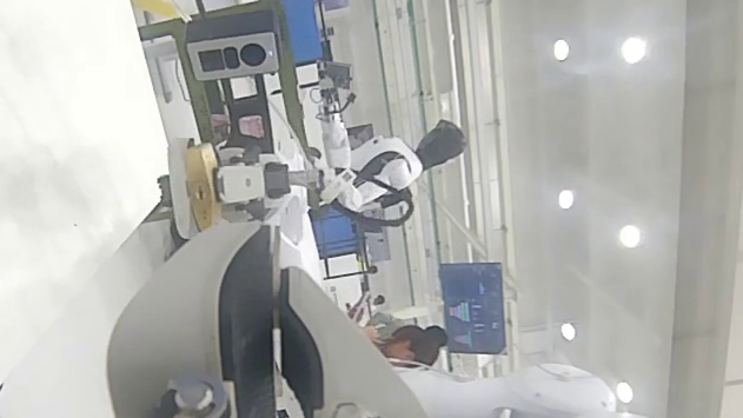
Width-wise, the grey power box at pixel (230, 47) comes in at 41 mm.
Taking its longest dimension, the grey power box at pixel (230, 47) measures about 61 mm.
